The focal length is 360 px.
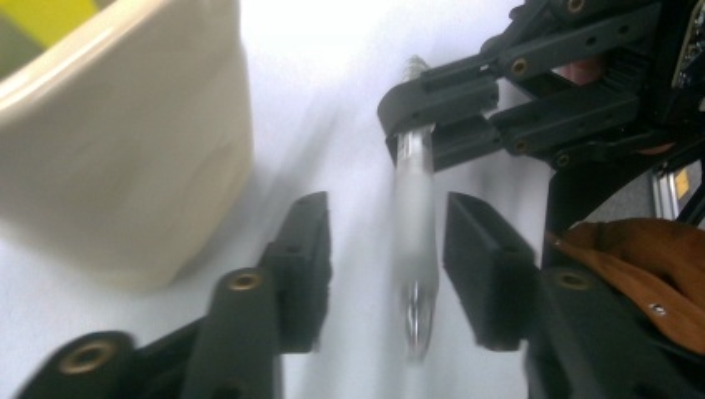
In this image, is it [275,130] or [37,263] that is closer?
[37,263]

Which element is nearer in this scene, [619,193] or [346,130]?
[346,130]

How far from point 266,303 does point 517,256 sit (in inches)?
1.98

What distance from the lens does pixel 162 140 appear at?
8.7 centimetres

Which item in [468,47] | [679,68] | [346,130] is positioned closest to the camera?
[679,68]

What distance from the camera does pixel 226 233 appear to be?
160 millimetres

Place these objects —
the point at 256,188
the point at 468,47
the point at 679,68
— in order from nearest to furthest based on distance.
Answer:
the point at 679,68 < the point at 256,188 < the point at 468,47

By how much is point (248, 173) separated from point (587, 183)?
0.353 metres

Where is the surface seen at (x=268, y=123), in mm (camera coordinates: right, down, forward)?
(-44, -40, 190)

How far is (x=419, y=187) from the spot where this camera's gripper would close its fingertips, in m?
0.022

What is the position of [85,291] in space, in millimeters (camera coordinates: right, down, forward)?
(-104, 36, 139)

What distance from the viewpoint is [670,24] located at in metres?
0.117

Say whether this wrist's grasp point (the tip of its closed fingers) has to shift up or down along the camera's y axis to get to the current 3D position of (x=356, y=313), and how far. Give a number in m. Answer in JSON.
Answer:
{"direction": "down", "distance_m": 0.042}

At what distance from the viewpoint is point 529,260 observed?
0.074m

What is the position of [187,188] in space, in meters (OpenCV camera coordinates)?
(-0.050, -0.003, 0.109)

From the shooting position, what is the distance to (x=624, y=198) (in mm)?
1081

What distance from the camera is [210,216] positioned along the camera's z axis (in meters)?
0.139

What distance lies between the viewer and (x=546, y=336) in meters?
0.065

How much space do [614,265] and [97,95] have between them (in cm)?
33.3

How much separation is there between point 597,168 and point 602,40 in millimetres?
281

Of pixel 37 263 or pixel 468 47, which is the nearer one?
pixel 37 263

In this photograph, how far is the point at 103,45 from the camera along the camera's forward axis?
0.061 metres

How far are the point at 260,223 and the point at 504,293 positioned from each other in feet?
0.385

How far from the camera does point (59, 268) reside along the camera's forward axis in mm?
141

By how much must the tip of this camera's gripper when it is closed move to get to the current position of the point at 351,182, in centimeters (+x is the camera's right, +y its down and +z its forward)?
(-1.0, -1.7, 7.1)

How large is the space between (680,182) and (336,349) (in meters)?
1.314

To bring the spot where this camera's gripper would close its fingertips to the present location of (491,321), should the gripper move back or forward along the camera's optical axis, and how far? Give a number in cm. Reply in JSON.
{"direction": "back", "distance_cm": 3.6}
